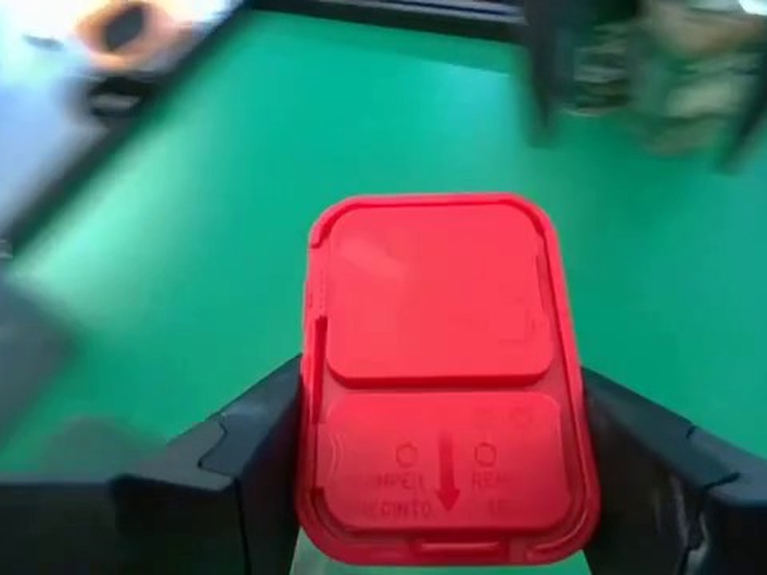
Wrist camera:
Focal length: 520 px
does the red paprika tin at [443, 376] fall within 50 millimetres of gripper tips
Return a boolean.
true
